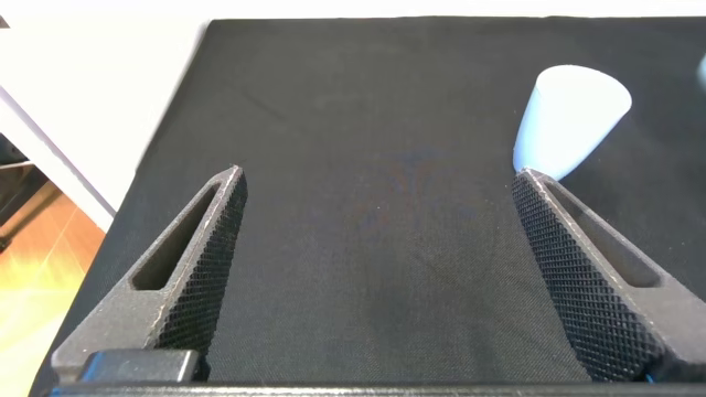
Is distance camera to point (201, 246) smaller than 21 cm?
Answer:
Yes
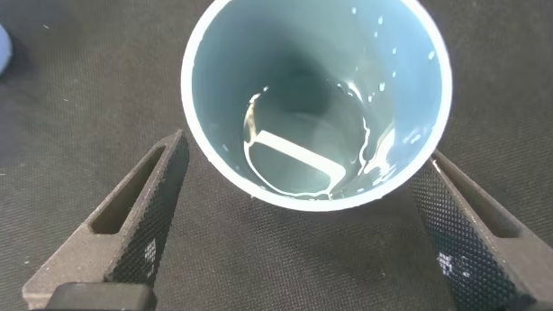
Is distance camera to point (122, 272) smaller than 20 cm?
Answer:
Yes
